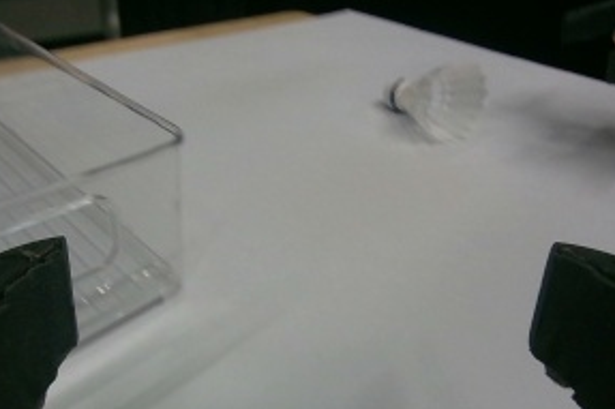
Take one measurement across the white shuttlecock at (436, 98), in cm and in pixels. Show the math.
Real size: about 5.6 cm
Edge pixels: (431, 71), (445, 140)
Size in pixels = sqrt((445 - 431)^2 + (140 - 71)^2) = 70 px
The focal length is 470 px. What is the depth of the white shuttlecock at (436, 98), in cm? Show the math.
Depth = focal length * real size / size in pixels = 470 * 5.6 / 70 = 37.6 cm
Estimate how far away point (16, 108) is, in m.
0.29
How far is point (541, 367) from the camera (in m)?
0.20
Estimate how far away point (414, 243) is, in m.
0.26
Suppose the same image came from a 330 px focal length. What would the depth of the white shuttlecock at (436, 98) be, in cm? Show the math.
Depth = focal length * real size / size in pixels = 330 * 5.6 / 70 = 26.4 cm
